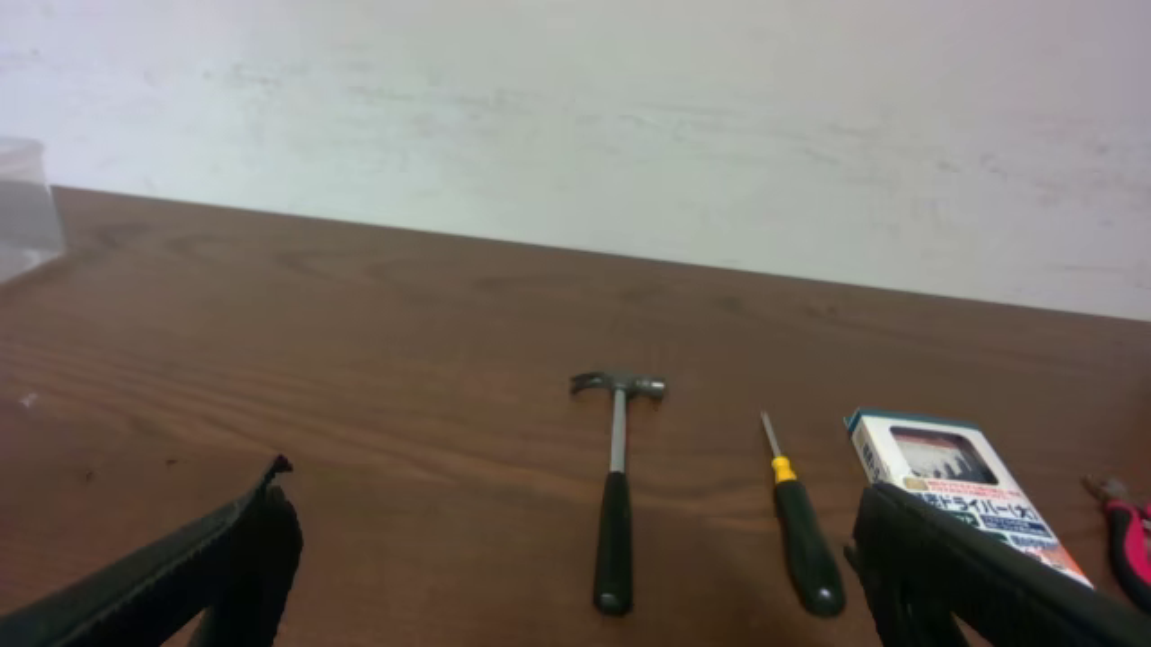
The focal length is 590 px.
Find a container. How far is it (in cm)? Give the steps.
Location: (29, 218)
Endpoints: (33, 141), (33, 268)
Span in pixels = 268 − 141 = 127 px
True span ≈ 10.8 cm
Depth = focal length × true span ÷ span in pixels = 590 × 10.8 ÷ 127 = 50.2 cm
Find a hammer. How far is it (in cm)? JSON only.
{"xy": [630, 385], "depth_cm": 41.0}
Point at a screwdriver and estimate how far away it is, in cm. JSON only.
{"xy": [813, 568], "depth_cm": 28.1}
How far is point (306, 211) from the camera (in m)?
0.640
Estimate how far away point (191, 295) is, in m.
0.481
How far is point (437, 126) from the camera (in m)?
0.571
